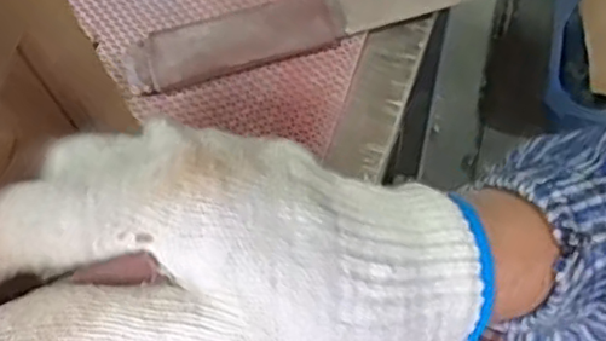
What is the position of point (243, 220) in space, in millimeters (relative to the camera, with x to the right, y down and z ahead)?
(-15, 13, 190)

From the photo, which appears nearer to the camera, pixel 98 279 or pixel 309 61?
pixel 98 279

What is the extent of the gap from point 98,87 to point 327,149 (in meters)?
0.23

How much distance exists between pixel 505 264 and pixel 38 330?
0.13 m

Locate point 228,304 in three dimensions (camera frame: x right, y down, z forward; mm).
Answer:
(-18, 33, 186)

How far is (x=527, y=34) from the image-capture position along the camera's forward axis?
52.62 inches

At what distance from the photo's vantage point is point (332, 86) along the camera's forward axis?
1.586ft

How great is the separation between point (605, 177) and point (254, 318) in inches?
4.82

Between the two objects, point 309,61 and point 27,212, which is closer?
point 27,212

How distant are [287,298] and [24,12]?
0.11 metres

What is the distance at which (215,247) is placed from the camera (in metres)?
0.19

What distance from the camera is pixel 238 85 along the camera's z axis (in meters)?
0.49

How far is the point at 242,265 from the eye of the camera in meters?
0.19

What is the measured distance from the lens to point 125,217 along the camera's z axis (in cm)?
18.9

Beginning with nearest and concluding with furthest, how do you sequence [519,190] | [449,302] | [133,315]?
[133,315]
[449,302]
[519,190]

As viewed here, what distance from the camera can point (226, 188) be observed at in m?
0.19

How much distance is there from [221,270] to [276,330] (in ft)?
0.07

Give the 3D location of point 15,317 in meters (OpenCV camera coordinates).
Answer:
(-0.069, 0.035, 0.181)

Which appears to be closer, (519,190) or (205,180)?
(205,180)

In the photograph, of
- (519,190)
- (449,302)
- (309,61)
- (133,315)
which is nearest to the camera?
(133,315)

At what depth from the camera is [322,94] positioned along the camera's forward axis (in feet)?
1.58

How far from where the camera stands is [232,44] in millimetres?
480
